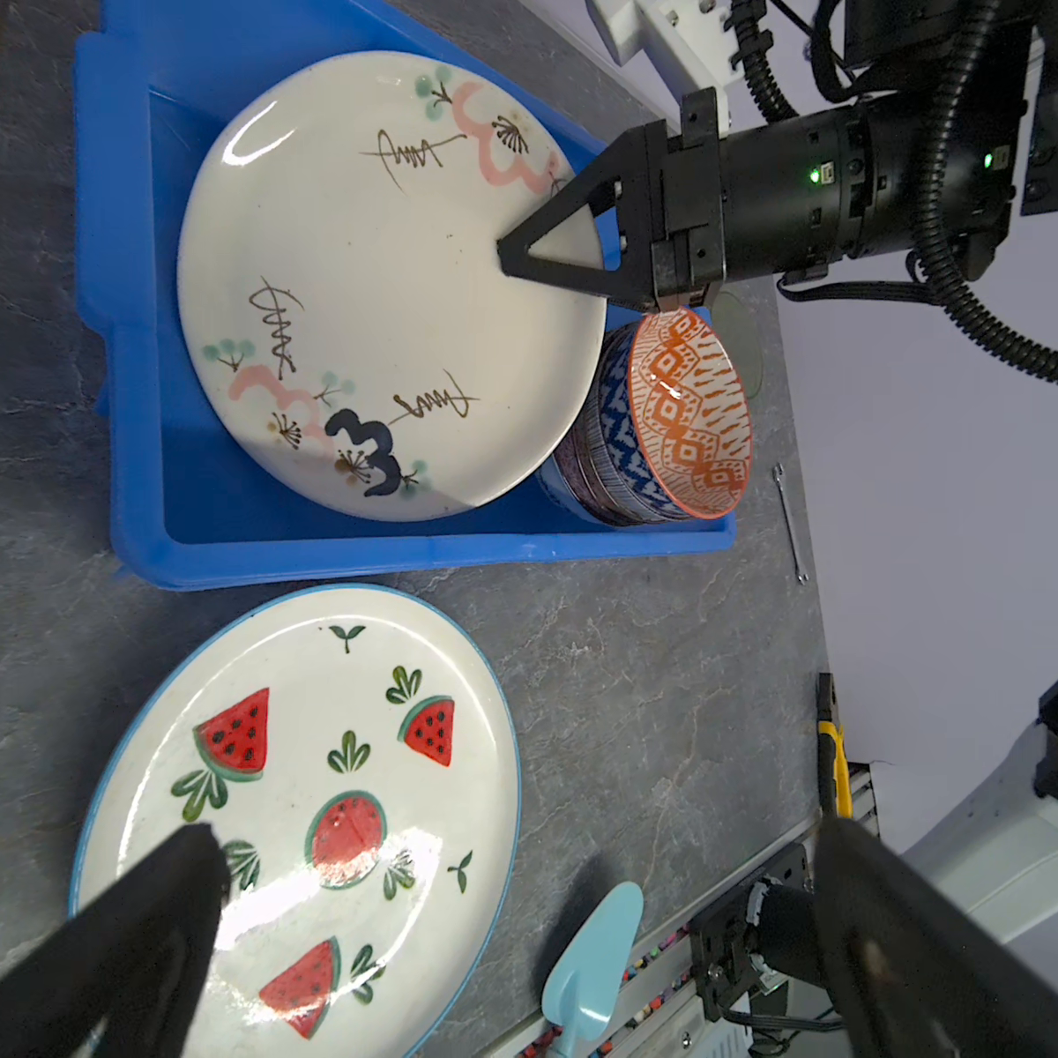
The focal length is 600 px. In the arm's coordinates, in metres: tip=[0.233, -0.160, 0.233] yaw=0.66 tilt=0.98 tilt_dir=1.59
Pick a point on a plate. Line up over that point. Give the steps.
Plate: pixel (392, 368)
Spot straight below the gripper: (170, 763)
Gap right in the picture ≈ 0.070 m
Gap up in the picture ≈ 0.170 m
Picture right, in the arm's axes = (cos(yaw), sin(yaw)) = (cos(0.66), sin(0.66)) = (0.790, 0.613)
Picture up, in the arm's axes = (-sin(yaw), cos(yaw)) = (-0.613, 0.790)
Move = gap right × picture right + gap up × picture up = 0.070 × (0.790, 0.613) + 0.170 × (-0.613, 0.790) = (-0.049, 0.177) m
Goal = tip + move = (0.233, -0.160) + (-0.049, 0.177) = (0.184, 0.017) m
Length of the move = √((-0.049)² + 0.177²) = 0.184 m
Already lined up (within 0.02 m)? 0.184 ≥ 0.02, so no
